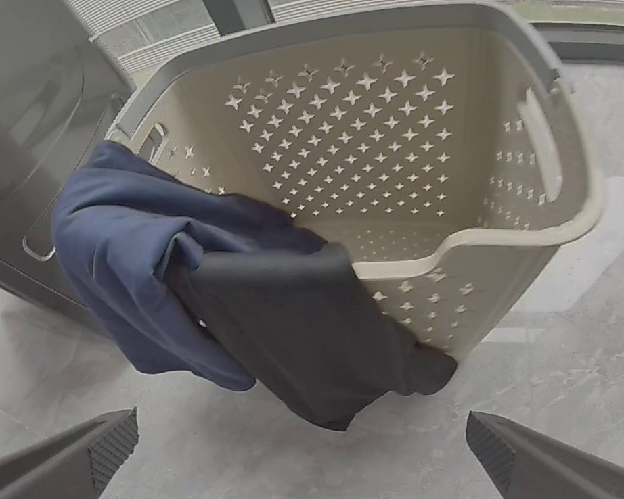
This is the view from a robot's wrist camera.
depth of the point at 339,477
40.8 cm.
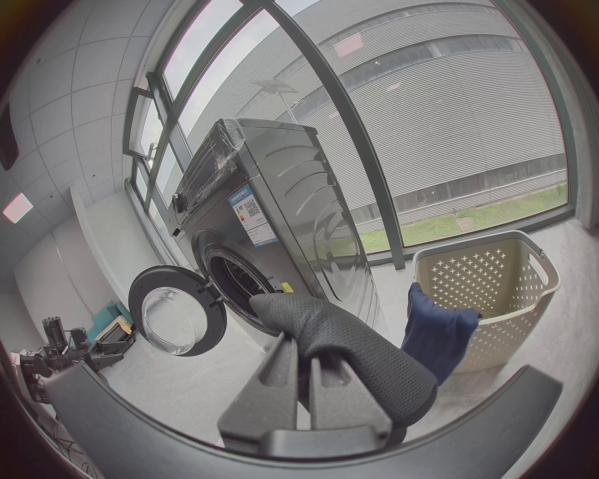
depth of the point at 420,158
66.7 cm.
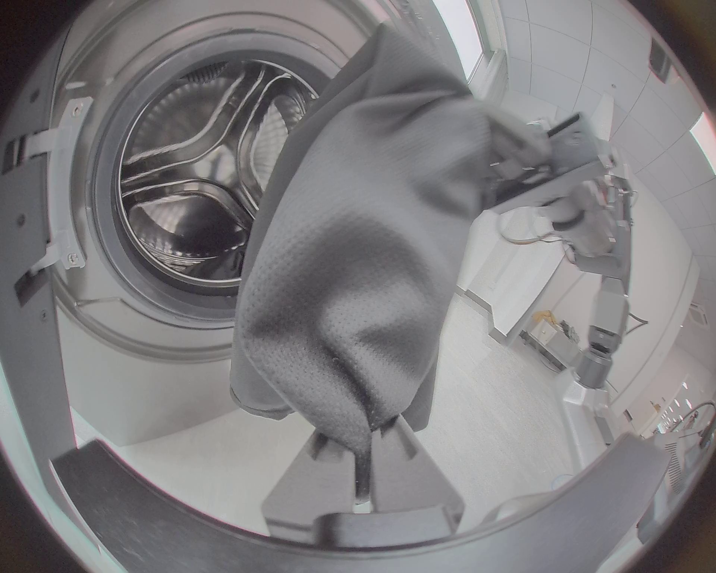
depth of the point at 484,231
199.8 cm.
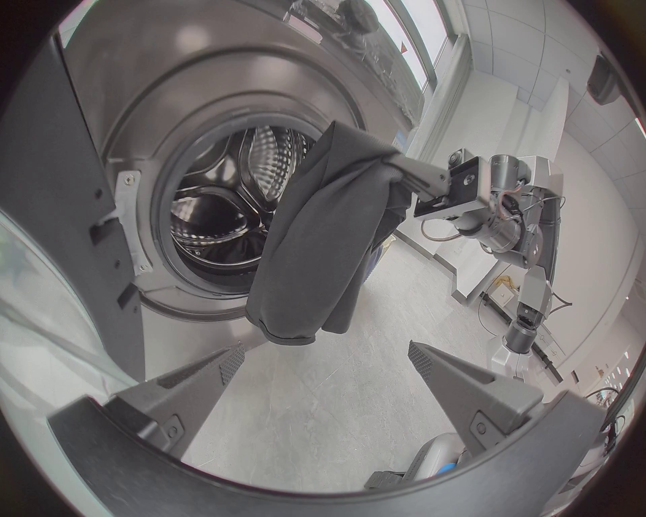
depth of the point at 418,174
14.8 cm.
